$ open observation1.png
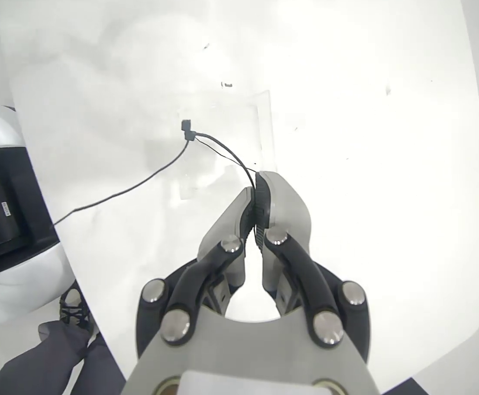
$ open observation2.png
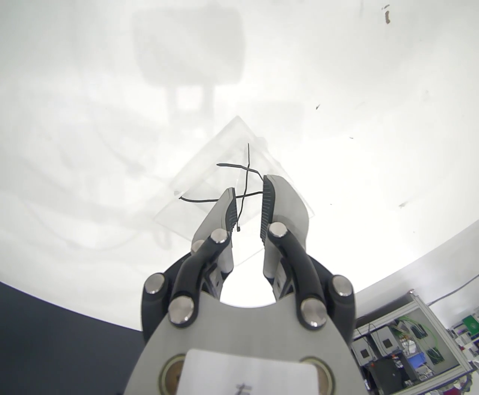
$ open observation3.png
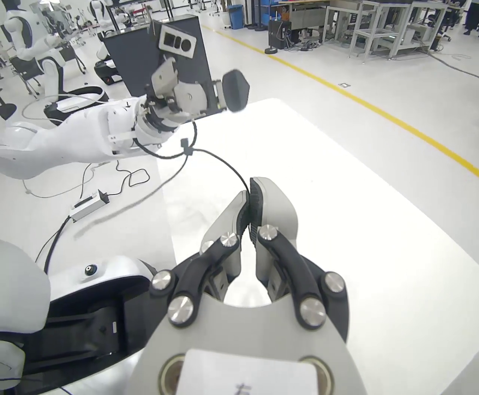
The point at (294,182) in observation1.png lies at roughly 0.245 m from the camera.
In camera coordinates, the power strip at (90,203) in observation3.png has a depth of 1.414 m.
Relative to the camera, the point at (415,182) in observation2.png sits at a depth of 0.206 m.
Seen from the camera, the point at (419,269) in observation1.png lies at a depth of 0.297 m.
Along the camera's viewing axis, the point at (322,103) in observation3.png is 2.270 m out.
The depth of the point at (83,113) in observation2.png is 0.124 m.
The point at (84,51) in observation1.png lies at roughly 0.187 m from the camera.
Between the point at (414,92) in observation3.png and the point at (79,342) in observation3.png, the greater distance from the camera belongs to the point at (414,92) in observation3.png.
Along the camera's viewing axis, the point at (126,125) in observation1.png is 0.206 m out.
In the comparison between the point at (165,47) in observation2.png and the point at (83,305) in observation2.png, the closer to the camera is the point at (165,47) in observation2.png.
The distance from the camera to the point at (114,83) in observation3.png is 3.268 m.
